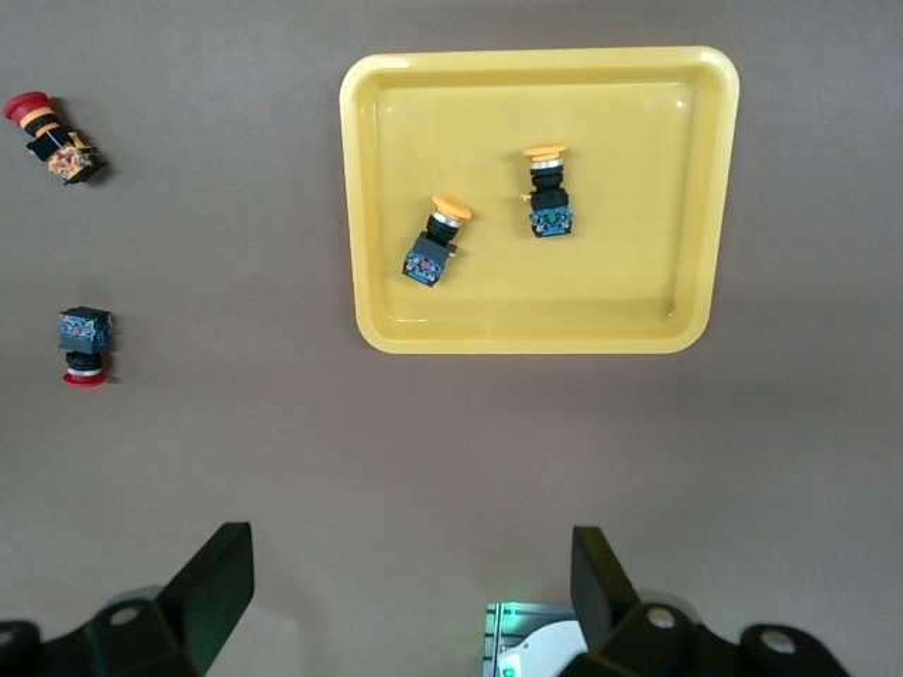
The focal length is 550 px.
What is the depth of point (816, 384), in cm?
55.1
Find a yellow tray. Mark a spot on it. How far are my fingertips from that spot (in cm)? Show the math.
Where the fingertips would meet: pixel (418, 539), depth ≈ 16.4 cm
Yellow tray: pixel (433, 123), depth ≈ 49.0 cm
Ahead = object depth − fingertip depth = 49.0 − 16.4 = 32.6 cm
Right of the fingertips ≈ -0.8 cm
Down from the fingertips ≈ -25.5 cm
Total distance = √(ahead² + right² + down²) = √(32.6² + (-0.8)² + (-25.5)²) = 41.4 cm
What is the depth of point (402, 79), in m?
0.47
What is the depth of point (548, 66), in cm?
45.1
